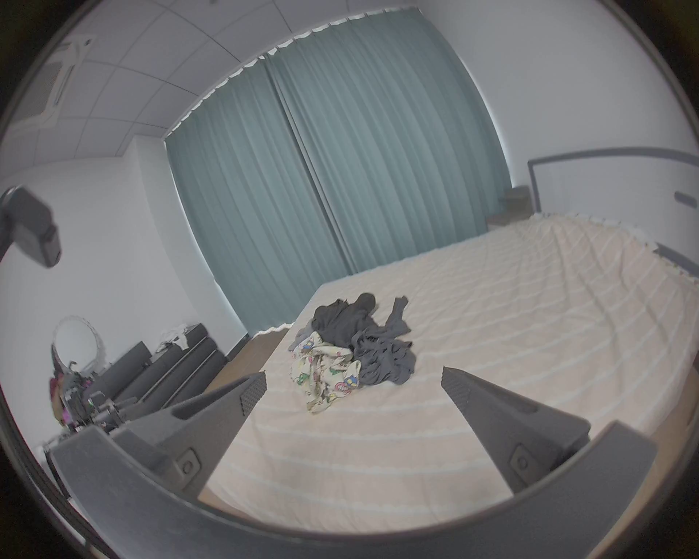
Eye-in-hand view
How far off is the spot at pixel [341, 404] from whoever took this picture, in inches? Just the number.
18.3
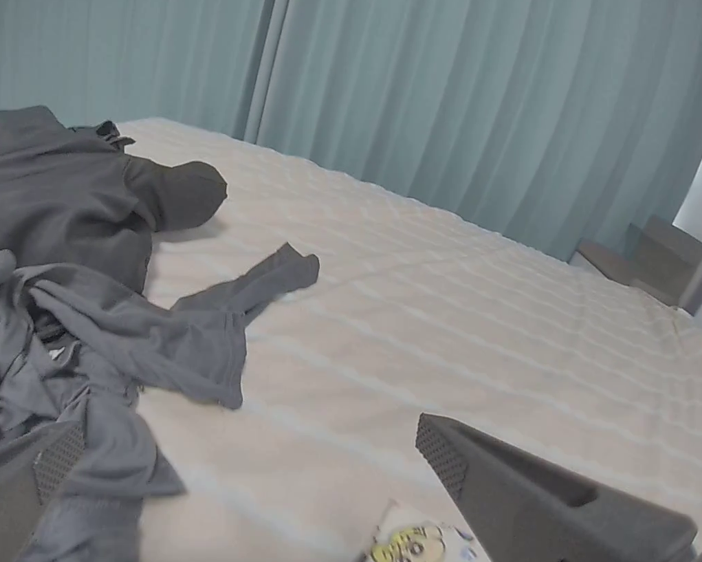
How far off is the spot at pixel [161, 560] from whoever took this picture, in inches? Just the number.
5.4
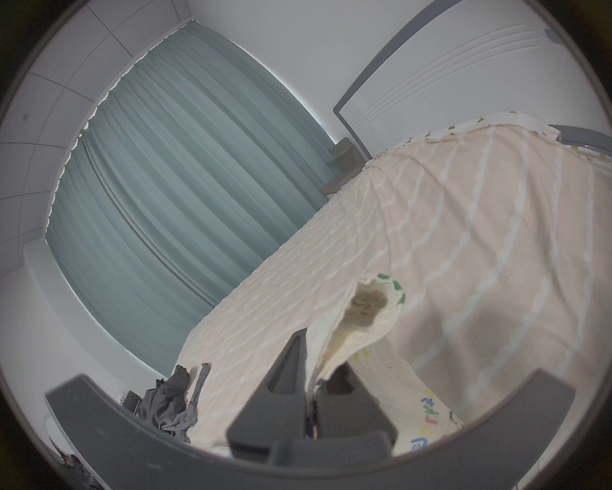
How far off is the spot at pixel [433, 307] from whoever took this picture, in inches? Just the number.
7.3
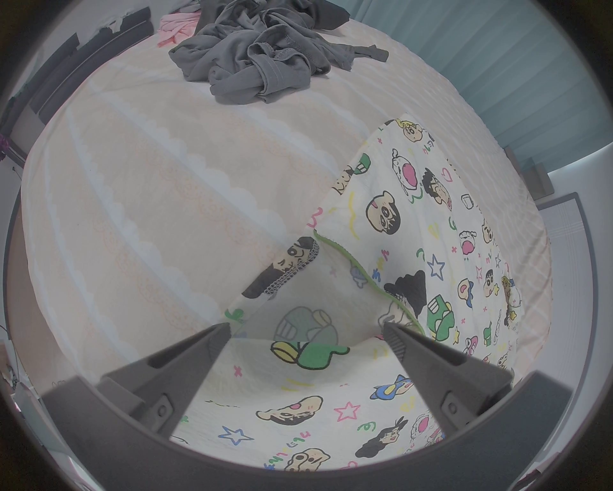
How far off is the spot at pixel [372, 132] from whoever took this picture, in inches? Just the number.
6.3
